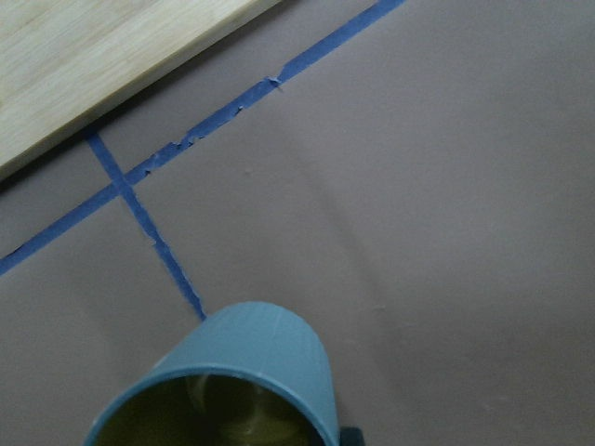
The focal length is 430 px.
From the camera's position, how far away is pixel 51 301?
30.9 cm

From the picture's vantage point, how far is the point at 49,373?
1.019ft

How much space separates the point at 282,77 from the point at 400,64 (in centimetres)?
7.7

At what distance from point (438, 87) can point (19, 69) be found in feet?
0.91

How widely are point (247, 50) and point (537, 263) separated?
0.766ft

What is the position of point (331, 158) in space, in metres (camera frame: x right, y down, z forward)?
(0.022, -0.042, 0.284)

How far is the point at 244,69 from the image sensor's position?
0.944 ft

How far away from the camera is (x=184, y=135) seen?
293 mm

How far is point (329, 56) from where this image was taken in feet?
0.92

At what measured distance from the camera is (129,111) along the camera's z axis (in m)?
0.30

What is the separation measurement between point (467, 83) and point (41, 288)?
12.78 inches

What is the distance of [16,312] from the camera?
1.024 ft

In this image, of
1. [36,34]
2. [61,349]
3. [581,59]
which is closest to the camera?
[581,59]

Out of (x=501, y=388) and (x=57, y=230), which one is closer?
(x=501, y=388)

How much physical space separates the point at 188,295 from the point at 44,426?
0.15m

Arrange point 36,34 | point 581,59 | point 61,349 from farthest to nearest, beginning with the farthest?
point 61,349 → point 36,34 → point 581,59

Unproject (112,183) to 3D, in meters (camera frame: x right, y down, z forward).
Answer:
(-0.130, -0.027, 0.300)

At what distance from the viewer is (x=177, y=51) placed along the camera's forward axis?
276 millimetres

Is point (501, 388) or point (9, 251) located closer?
point (501, 388)

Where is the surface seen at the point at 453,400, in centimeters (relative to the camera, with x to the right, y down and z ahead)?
(10.1, 11.7, 28.1)

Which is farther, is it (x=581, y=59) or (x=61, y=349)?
(x=61, y=349)

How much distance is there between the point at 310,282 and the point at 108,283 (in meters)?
0.14

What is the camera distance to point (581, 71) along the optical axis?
0.872 feet
